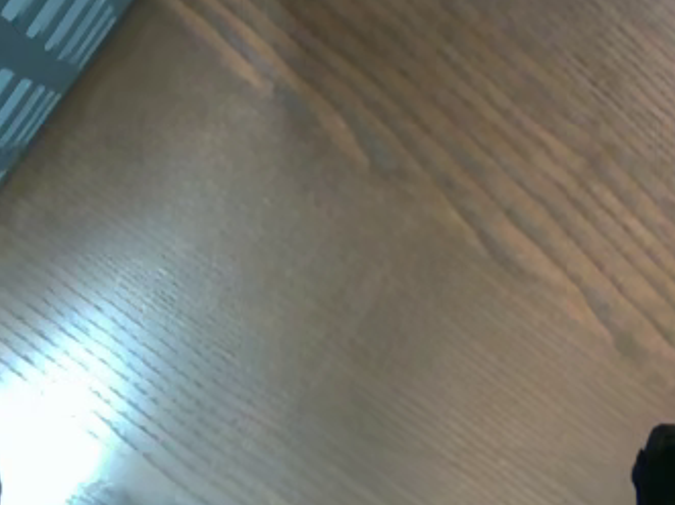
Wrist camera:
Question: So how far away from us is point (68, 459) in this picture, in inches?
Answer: Approximately 12.3 in

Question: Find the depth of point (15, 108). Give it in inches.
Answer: Approximately 7.6 in

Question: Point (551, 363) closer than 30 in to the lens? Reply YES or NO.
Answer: YES

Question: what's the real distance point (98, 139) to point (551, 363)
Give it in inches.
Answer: Approximately 9.9 in

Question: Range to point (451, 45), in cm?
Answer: Approximately 32.5 cm

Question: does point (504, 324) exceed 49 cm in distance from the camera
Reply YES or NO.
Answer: NO

